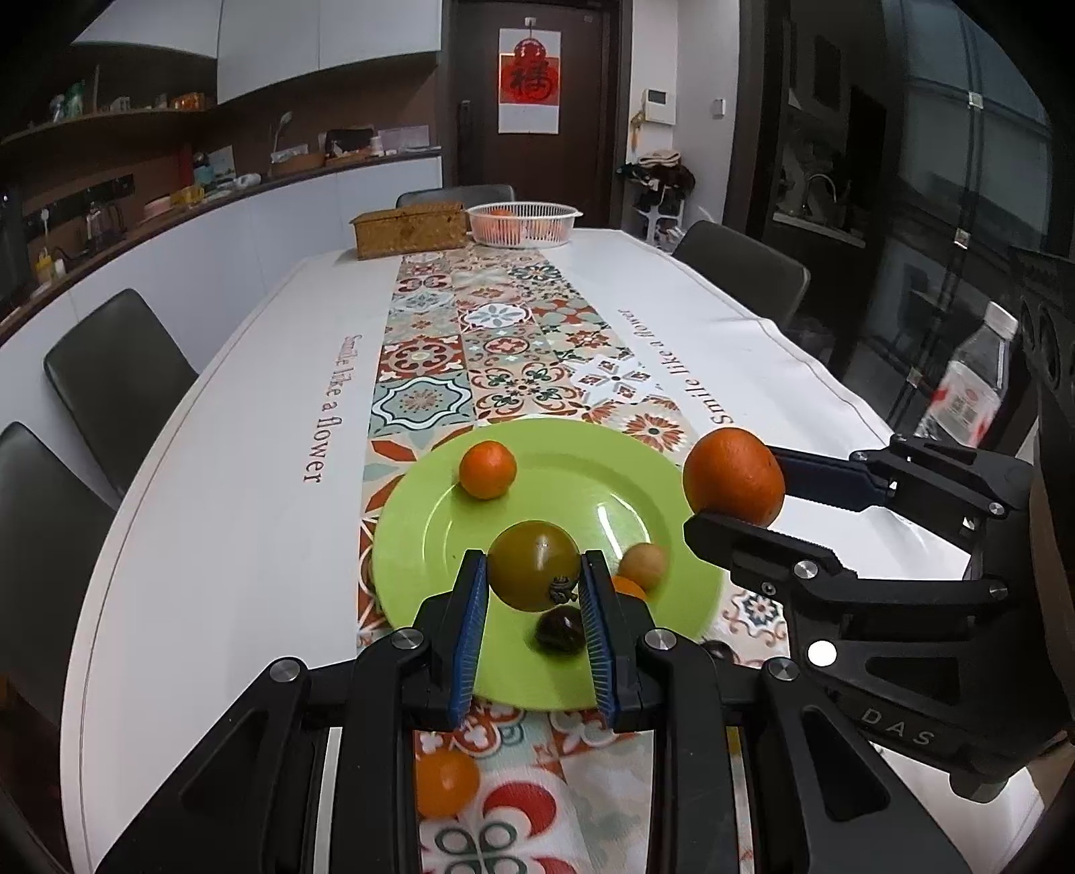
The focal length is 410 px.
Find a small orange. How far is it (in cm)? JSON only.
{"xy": [487, 468], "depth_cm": 27.1}
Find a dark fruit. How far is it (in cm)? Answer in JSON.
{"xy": [535, 563], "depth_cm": 11.1}
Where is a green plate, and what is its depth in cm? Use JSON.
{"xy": [591, 481], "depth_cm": 30.8}
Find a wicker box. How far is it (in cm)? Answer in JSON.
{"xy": [423, 226], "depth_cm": 79.8}
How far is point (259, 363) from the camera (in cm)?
46.7
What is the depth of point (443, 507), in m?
0.279
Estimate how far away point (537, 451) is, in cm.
31.8
